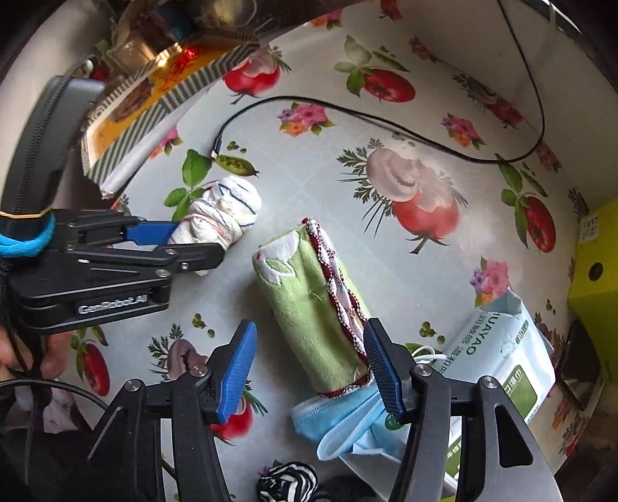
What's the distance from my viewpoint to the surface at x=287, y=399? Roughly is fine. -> 16 centimeters
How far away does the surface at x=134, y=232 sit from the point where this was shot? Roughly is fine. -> 14 centimeters
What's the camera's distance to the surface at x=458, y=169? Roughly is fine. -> 19 centimeters
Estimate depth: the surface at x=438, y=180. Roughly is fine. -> 19 centimeters
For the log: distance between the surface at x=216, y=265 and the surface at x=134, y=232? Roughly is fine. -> 7 centimeters
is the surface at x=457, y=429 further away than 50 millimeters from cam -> yep
